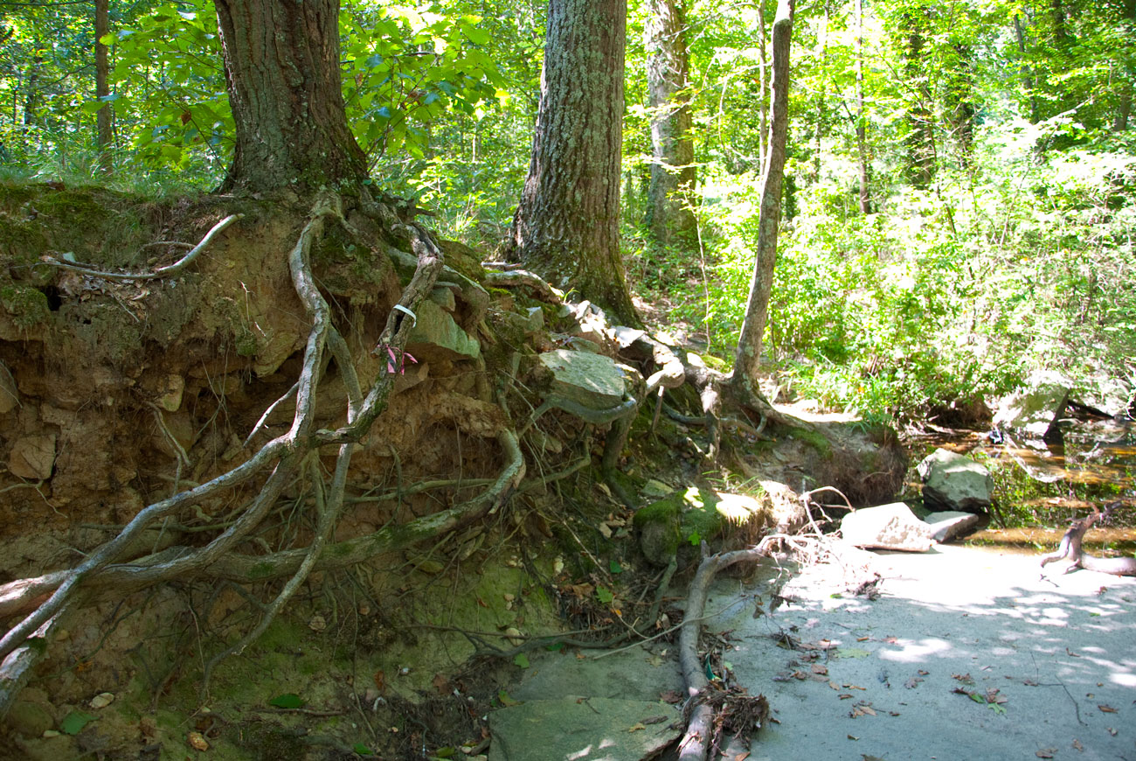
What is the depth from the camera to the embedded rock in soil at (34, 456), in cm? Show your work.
Edges: (9, 456), (55, 456)
Physical size parallel to the image plane ≈ 19.0 cm
Size in the image = 55 − 9 = 46 px
Focal length ≈ 710 px
Depth = focal length × physical size ÷ size in the image = 710 × 19.0 ÷ 46 = 293.3 cm
